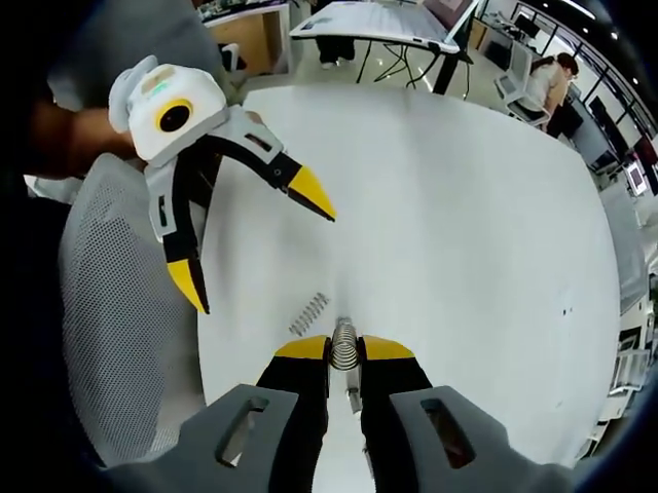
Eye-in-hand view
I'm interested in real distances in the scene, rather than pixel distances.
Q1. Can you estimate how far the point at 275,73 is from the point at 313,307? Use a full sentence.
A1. The 3D distance between the point at 313,307 and the point at 275,73 comes to 221.9 cm.

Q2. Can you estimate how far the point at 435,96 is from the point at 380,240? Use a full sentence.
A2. The 3D distance between the point at 380,240 and the point at 435,96 comes to 37.1 cm.

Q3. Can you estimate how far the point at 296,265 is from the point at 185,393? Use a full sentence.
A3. The 3D distance between the point at 185,393 and the point at 296,265 comes to 22.6 cm.

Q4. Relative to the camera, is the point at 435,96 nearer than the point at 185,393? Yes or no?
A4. No.

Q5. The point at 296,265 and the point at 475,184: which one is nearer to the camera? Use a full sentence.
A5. Weighing the point at 296,265 against the point at 475,184 for camera distance, the nearer is the point at 296,265.

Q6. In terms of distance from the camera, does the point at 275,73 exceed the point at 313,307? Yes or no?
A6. Yes.

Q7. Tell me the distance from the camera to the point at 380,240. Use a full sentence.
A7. The distance between the lens and the point at 380,240 is 24.7 cm.

